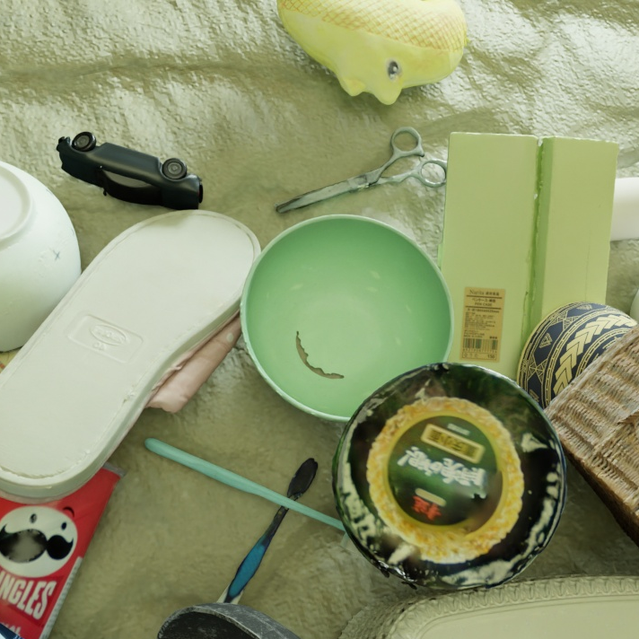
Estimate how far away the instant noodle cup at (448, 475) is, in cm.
53.4
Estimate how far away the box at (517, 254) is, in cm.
62.5
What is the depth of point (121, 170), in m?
0.608
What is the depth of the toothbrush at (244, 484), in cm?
57.8
